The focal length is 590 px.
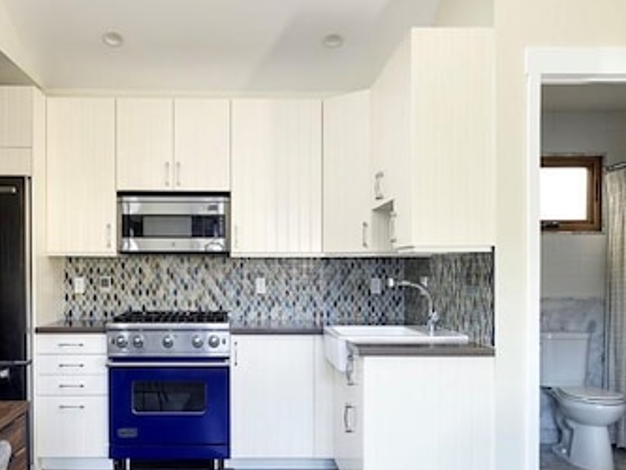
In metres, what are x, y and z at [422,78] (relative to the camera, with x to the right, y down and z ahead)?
(0.48, -0.71, 2.87)

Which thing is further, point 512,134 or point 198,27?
point 198,27

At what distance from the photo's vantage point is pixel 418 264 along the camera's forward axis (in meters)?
4.17

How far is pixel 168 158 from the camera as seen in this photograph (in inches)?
150

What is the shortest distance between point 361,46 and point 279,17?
2.00 feet

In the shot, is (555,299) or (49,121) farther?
(555,299)

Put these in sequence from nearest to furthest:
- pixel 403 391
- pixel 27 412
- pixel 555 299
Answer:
pixel 27 412 → pixel 403 391 → pixel 555 299

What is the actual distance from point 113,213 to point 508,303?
242cm

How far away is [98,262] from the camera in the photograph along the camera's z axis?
4023 mm

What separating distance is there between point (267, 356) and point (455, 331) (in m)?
1.11

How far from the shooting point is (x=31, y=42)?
355 cm

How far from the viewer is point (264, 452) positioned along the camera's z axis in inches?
141

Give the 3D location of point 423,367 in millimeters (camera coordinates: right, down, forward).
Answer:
(489, 608, 2738)

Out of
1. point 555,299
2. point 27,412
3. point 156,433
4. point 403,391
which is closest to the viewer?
point 27,412

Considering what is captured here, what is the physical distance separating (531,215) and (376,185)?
3.28 ft

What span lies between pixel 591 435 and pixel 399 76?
2.54 meters

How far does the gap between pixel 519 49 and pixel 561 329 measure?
8.10 ft

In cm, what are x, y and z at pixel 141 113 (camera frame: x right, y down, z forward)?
(-114, -80, 380)

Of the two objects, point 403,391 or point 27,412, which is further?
point 403,391

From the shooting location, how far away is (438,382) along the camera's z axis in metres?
2.75

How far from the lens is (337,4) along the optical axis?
11.8ft

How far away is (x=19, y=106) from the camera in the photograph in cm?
346

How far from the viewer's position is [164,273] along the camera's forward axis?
4.10 m
